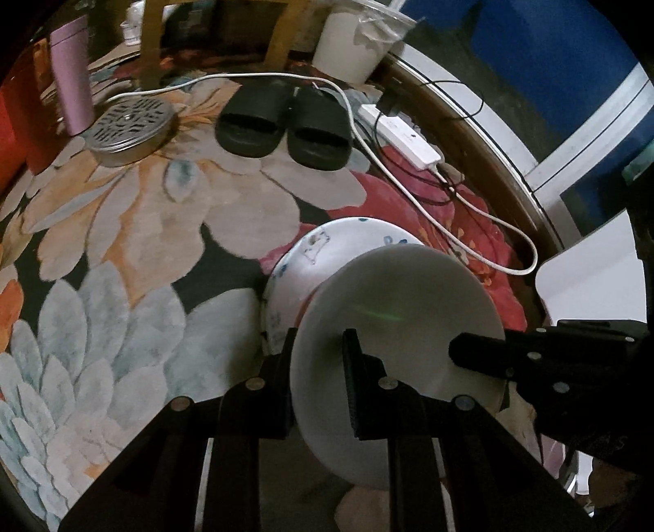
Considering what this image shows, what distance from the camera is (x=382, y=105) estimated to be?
41.5 centimetres

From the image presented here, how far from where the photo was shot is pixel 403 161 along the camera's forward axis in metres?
0.414

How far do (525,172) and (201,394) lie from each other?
687 mm

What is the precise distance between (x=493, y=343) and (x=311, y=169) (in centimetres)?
30.1

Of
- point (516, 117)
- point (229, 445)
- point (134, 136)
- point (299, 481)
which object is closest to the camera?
point (229, 445)

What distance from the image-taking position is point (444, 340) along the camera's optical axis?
128 millimetres

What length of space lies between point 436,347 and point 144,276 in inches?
9.77

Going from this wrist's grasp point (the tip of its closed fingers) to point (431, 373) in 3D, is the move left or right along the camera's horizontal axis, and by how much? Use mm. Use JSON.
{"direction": "right", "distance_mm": 61}

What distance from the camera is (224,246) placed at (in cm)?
23.7

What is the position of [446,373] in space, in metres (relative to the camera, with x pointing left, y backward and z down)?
(-0.068, -0.124, 0.057)

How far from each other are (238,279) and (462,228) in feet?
1.240

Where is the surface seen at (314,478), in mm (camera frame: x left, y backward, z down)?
(11, -171, 185)

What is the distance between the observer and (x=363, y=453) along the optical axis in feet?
0.308

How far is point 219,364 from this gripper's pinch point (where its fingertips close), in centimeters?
11.9

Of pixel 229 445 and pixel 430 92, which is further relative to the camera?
pixel 430 92

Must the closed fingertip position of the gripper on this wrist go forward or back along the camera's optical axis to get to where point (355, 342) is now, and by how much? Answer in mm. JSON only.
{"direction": "back", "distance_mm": 26}

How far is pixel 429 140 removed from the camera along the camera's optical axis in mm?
516

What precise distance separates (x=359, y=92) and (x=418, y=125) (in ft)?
0.563

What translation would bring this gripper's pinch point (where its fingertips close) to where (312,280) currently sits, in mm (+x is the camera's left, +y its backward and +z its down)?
(12, -90, -27)

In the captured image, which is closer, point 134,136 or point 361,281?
point 361,281

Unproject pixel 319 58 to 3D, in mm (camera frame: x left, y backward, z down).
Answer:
(19, -474, -552)

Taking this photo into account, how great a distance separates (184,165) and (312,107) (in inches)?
7.82

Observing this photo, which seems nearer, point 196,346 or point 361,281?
point 361,281

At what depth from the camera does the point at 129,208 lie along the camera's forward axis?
211 millimetres

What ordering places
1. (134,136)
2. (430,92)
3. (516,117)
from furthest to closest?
(430,92) → (516,117) → (134,136)

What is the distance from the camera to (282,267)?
186 mm

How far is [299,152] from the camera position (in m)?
0.304
